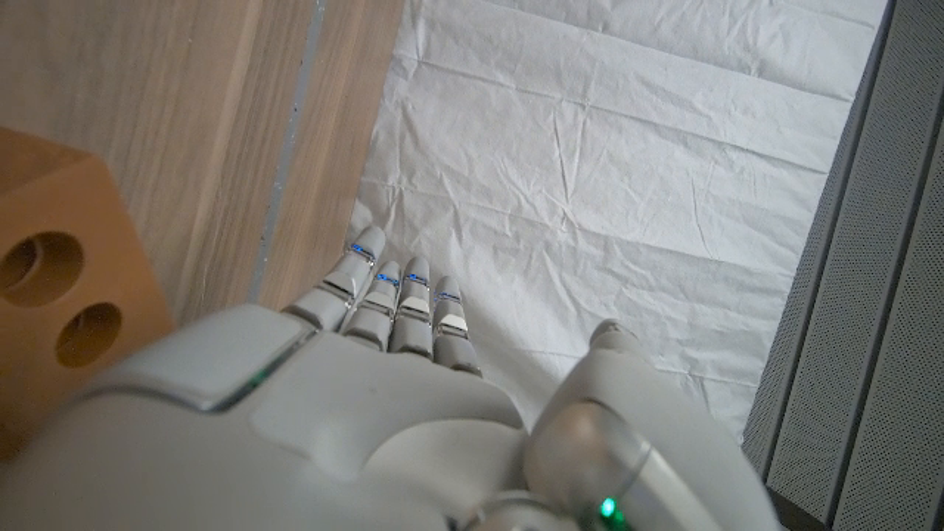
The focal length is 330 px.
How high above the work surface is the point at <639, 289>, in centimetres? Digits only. 52.2
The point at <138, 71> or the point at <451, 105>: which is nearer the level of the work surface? point at <138, 71>
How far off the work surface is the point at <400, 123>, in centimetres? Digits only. 4.1
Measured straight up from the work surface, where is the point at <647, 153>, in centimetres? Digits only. 46.3
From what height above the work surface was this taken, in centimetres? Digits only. 14.2
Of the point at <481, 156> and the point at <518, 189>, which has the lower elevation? point at <481, 156>
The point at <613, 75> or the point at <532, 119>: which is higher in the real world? point at <613, 75>
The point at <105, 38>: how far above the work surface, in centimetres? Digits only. 0.0
